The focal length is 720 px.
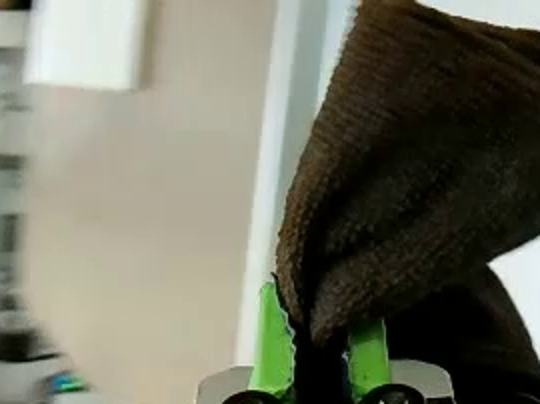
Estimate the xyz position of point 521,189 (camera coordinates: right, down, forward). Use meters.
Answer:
(0.043, -0.002, 0.122)

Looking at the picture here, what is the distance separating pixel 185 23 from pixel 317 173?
509 millimetres

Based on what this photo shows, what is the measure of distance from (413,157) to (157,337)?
0.53m

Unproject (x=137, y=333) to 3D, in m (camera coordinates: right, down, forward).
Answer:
(-0.123, 0.123, 0.668)

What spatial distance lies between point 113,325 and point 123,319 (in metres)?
0.03

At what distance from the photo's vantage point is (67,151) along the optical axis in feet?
2.97

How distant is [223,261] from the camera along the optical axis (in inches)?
20.67

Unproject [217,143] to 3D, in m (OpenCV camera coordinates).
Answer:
(-0.039, -0.043, 0.543)

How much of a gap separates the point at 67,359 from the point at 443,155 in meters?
0.82

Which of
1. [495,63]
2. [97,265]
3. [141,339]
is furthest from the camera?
[97,265]

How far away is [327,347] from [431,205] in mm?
31

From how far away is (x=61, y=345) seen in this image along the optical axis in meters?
0.90

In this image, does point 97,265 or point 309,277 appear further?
point 97,265

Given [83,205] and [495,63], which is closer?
[495,63]

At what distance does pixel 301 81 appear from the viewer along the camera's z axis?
1.348 feet

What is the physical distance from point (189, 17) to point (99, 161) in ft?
0.81

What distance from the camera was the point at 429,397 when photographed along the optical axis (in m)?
0.11

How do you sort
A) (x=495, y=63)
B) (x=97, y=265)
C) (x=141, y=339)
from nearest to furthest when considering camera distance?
(x=495, y=63) → (x=141, y=339) → (x=97, y=265)

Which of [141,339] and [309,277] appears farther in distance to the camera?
[141,339]

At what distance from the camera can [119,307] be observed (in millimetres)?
714

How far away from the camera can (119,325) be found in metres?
0.71

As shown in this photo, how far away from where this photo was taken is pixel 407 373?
0.377ft

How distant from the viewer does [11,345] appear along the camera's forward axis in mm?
2321
